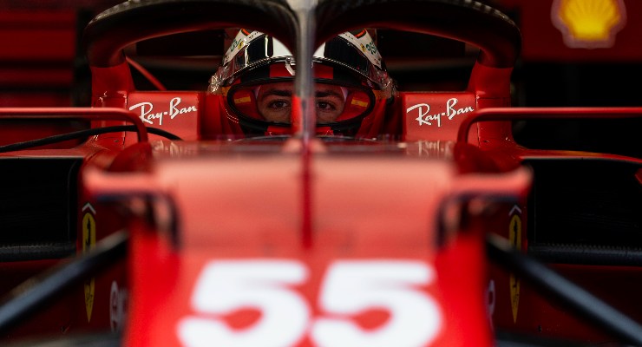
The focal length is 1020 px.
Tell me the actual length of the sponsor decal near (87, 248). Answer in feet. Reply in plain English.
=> Measured along its longest side, the sponsor decal near (87, 248) is about 0.5ft.
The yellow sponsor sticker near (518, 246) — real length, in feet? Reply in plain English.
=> The actual length of the yellow sponsor sticker near (518, 246) is close to 0.4ft.
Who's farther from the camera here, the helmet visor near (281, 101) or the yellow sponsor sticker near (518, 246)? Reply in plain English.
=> Of the helmet visor near (281, 101) and the yellow sponsor sticker near (518, 246), the one sitting further away is the helmet visor.
